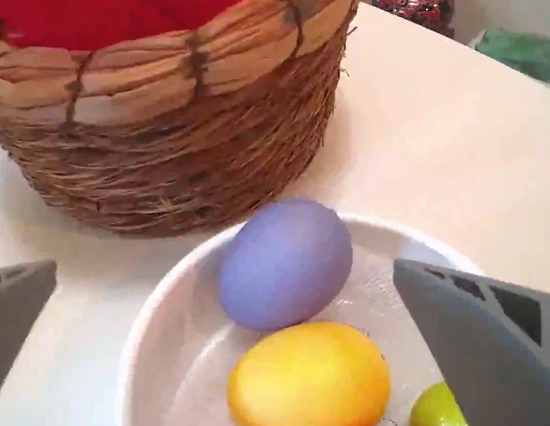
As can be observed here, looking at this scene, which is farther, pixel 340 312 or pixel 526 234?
pixel 526 234

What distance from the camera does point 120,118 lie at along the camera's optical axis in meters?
0.171

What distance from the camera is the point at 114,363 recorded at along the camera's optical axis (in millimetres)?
217

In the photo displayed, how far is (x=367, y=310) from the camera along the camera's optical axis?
0.711 ft

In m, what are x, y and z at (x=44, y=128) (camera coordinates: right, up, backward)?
(-0.089, 0.031, -0.181)

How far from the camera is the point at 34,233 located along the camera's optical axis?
263 millimetres

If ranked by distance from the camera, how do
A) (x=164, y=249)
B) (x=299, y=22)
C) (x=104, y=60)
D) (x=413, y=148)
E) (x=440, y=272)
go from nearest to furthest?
(x=440, y=272)
(x=104, y=60)
(x=299, y=22)
(x=164, y=249)
(x=413, y=148)

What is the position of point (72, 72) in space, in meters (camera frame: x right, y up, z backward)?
(-0.069, 0.047, -0.160)

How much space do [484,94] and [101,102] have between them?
0.282 m

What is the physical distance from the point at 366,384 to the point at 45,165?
0.519ft

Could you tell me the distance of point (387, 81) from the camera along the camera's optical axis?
359mm

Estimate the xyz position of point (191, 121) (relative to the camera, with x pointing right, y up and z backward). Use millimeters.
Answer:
(-32, 34, -187)

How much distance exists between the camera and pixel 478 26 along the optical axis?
55.80 inches

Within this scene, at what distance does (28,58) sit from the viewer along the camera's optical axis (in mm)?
163

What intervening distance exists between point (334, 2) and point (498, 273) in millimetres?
153

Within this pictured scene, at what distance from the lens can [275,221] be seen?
176 millimetres

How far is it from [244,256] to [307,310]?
28 millimetres

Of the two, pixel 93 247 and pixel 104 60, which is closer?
pixel 104 60

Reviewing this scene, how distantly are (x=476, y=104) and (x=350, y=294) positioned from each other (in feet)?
0.636

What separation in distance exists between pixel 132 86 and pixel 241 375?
104mm

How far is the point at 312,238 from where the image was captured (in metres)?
0.170

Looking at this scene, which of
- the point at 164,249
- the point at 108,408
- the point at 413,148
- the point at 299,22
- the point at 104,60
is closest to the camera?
the point at 104,60
